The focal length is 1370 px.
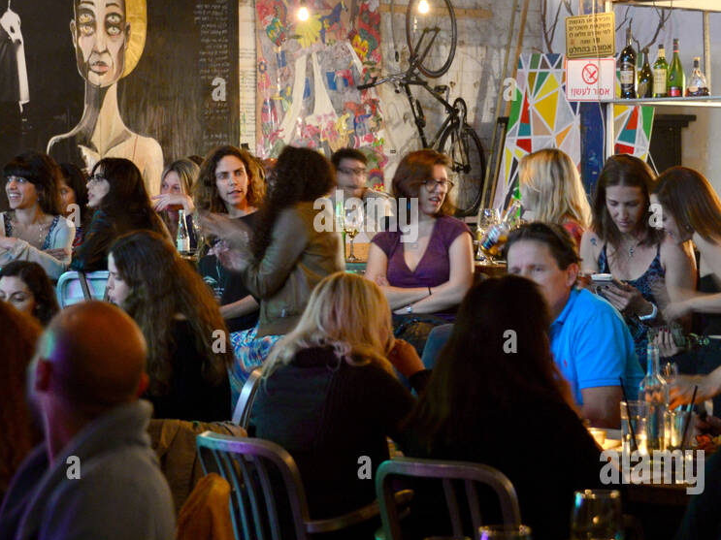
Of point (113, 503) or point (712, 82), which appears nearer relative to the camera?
point (113, 503)

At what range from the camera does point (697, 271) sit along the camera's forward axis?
5.89 m

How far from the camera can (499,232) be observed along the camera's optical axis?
24.2ft

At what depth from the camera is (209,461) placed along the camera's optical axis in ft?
12.8

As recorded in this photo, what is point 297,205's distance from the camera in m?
5.65

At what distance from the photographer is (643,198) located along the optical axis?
577 cm

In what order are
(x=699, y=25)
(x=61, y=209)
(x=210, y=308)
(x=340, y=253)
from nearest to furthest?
(x=210, y=308), (x=340, y=253), (x=61, y=209), (x=699, y=25)

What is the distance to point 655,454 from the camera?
12.4ft

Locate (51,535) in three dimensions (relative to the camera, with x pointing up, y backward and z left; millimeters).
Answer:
(-442, -2286, 513)

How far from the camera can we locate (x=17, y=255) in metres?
6.56

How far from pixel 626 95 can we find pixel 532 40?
3.34 meters

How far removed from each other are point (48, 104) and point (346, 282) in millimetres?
6569

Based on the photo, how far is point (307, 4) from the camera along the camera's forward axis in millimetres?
11535

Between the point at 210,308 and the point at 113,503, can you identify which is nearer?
the point at 113,503

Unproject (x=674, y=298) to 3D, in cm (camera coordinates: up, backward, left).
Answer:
(-11, -561, -129)

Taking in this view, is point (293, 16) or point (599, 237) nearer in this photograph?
point (599, 237)

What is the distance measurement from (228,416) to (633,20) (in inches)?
285

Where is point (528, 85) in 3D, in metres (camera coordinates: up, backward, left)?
(1.47, -10.92, -1.34)

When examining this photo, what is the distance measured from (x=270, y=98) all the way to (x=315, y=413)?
298 inches

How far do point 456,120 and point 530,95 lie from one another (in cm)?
141

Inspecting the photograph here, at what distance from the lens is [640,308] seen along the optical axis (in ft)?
17.7

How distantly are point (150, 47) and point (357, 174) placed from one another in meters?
3.49

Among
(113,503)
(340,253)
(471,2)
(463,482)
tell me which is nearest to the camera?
(113,503)
